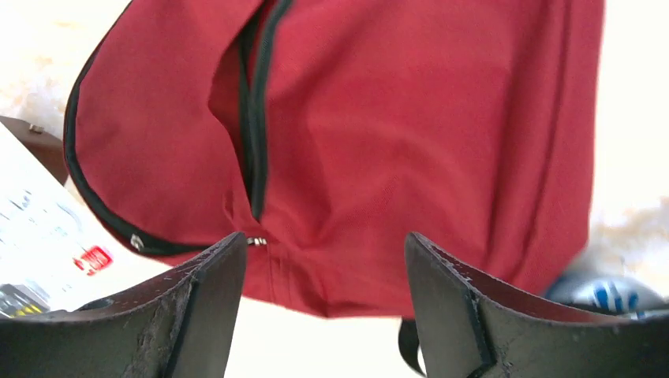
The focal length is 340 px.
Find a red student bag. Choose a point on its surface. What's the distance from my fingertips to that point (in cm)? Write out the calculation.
Where the fingertips would meet: at (325, 238), depth ≈ 14.9 cm
Red student bag: at (323, 125), depth ≈ 23.4 cm
Forward = object depth − fingertip depth = 23.4 − 14.9 = 8.5 cm
Right of the fingertips ≈ -0.4 cm
Down from the fingertips ≈ -6.6 cm
Distance = √(forward² + right² + down²) = √(8.5² + (-0.4)² + (-6.6)²) = 10.8 cm
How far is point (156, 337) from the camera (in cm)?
6.9
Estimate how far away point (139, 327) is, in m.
0.06
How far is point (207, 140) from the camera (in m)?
0.30
